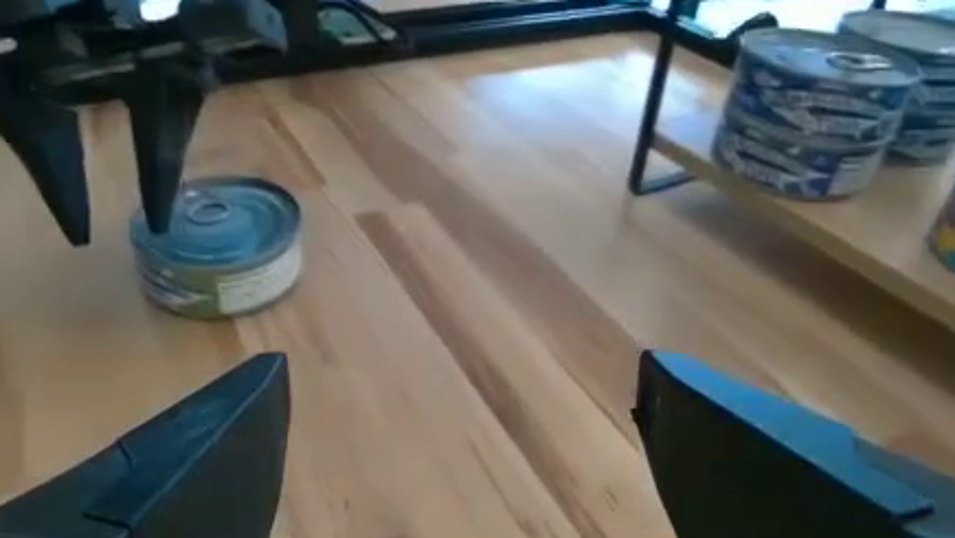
The width across the silver-lidded tuna tin seen at column 220, row 266 works out to 7.8cm.
